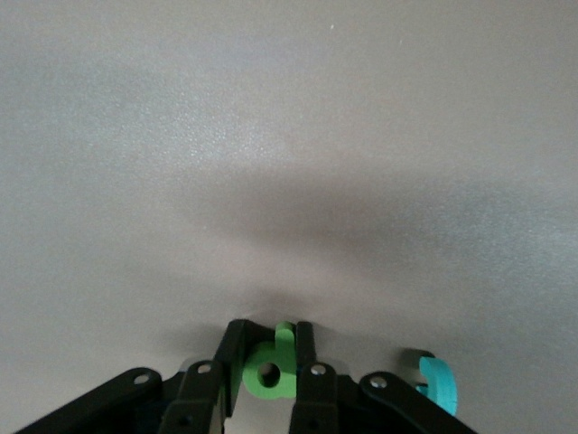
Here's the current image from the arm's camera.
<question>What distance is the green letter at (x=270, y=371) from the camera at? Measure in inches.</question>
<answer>6.1 inches</answer>
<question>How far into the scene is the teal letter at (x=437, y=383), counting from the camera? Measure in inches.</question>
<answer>5.5 inches</answer>
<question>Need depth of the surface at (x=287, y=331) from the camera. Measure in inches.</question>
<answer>6.0 inches</answer>
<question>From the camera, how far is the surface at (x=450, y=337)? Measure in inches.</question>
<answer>6.1 inches</answer>
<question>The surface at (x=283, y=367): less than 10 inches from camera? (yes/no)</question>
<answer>Yes</answer>
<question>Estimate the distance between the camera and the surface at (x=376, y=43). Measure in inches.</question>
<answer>5.6 inches</answer>
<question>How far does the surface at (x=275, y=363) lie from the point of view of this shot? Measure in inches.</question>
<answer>5.8 inches</answer>
